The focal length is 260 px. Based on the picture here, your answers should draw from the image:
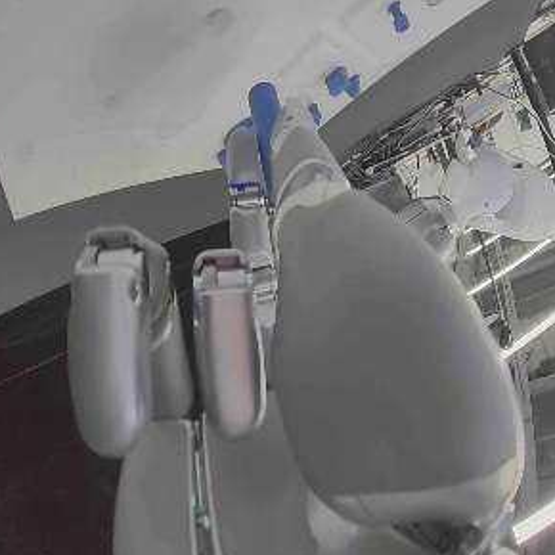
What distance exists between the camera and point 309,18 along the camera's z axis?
0.477ft

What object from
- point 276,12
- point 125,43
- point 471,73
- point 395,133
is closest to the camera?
point 125,43

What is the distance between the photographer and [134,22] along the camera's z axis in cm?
9.5

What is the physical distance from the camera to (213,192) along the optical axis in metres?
0.437

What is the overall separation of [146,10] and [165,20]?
1.3cm

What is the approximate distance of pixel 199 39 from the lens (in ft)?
0.419

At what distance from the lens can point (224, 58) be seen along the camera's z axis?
15.5 centimetres

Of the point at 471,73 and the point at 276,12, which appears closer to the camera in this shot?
the point at 276,12

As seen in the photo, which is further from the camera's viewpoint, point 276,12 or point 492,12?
point 492,12

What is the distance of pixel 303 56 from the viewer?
0.185 metres

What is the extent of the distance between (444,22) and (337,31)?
0.155 m

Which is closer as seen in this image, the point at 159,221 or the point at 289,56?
the point at 289,56

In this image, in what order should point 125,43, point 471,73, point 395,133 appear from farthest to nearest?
1. point 395,133
2. point 471,73
3. point 125,43

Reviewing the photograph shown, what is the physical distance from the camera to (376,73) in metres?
0.266

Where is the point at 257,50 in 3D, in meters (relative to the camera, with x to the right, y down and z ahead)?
(-0.021, -0.132, 0.162)

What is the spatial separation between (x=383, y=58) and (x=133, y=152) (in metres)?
0.276

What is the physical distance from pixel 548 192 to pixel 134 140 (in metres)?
0.569

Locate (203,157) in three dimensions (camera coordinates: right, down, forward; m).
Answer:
(-0.092, -0.111, 0.295)

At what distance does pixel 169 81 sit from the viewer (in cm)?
14.9

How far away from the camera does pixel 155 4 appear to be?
9.3 cm

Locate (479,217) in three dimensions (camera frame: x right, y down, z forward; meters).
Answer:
(0.293, -0.063, 0.294)

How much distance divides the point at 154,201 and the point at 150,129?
0.530 ft

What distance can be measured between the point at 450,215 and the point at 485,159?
0.277ft
